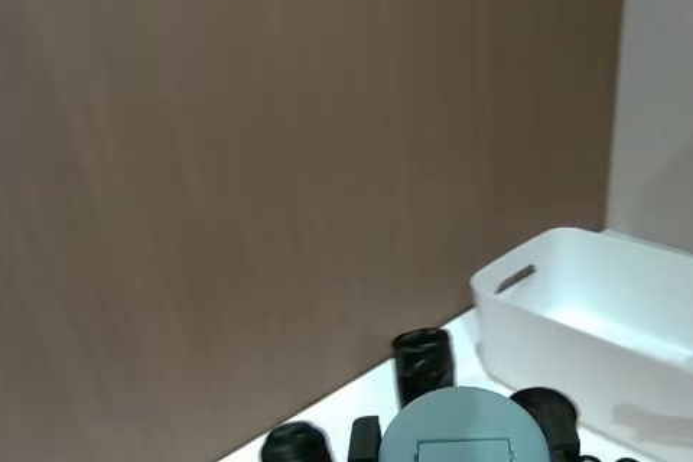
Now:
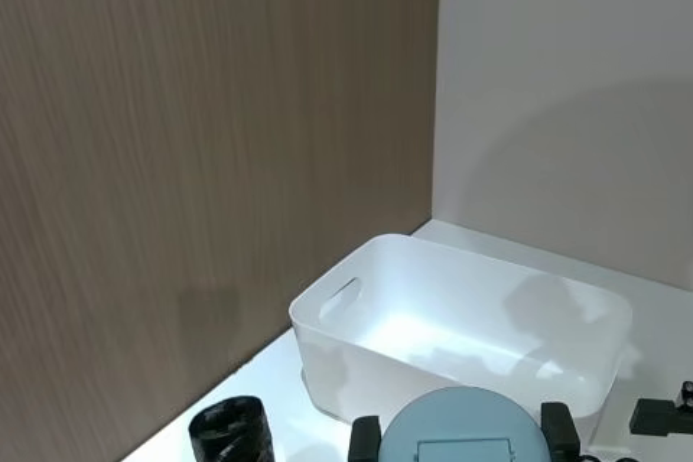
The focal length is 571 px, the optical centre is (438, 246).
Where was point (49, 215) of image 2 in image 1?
[297, 180]
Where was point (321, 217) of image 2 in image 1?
[502, 211]
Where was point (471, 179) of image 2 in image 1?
[648, 188]
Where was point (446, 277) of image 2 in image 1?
[618, 270]
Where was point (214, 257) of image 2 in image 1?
[411, 234]
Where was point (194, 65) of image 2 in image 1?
[408, 68]
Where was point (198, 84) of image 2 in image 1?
[410, 84]
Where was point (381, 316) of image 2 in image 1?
[553, 306]
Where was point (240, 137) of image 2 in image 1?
[439, 131]
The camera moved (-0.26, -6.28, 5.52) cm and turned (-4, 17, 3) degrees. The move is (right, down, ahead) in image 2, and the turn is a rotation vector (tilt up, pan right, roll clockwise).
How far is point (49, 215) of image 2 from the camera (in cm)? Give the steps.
Match in image 1: (297, 180)
Lens distortion: small
With the camera's turn undone = (297, 180) rotated by (4, -17, -3) degrees = (89, 141)
Disparity in y = 141 - 215 = -74 px
Pixels from centre = 141 - 246 = -105 px
Depth = (focal length * move down - pixels from centre * move ahead) / disparity = (571 * (-6.28) - (-105) * 5.52) / (-74) = (-3585.88 - (-579.6)) / (-74) = -3006.28 / (-74) = 40.6 cm
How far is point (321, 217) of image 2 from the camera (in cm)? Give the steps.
Match in image 1: (502, 211)
Lens distortion: small
With the camera's turn undone = (502, 211) rotated by (4, -17, -3) degrees = (328, 171)
Disparity in y = 171 - 217 = -46 px
Pixels from centre = 171 - 246 = -75 px
Depth = (focal length * move down - pixels from centre * move ahead) / disparity = (571 * (-6.28) - (-75) * 5.52) / (-46) = (-3585.88 - (-414)) / (-46) = -3171.88 / (-46) = 69.0 cm
